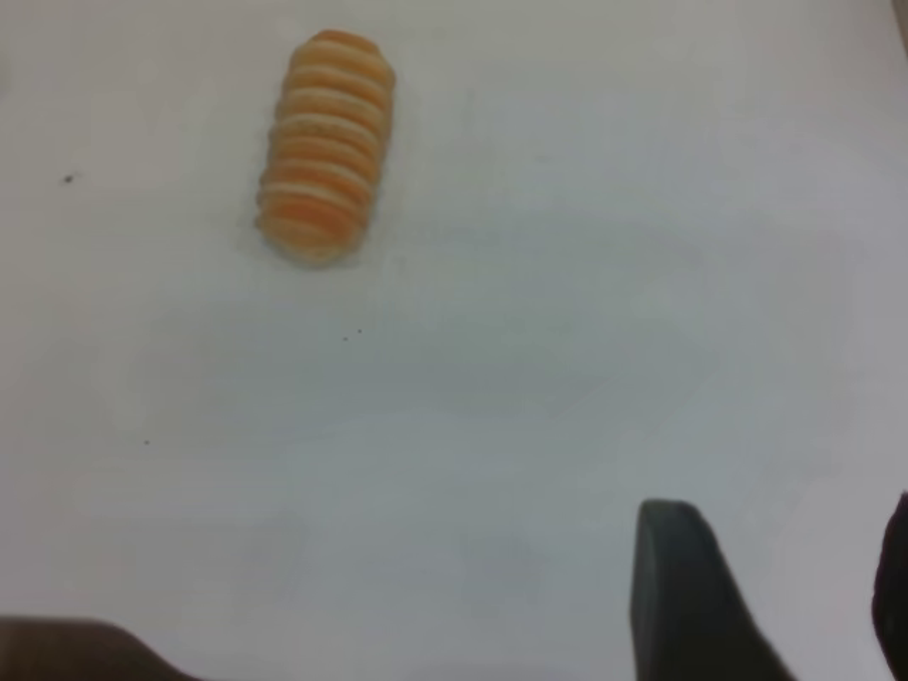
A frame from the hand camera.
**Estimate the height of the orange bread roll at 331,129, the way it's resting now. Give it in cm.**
4.0

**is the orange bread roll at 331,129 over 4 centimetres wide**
yes

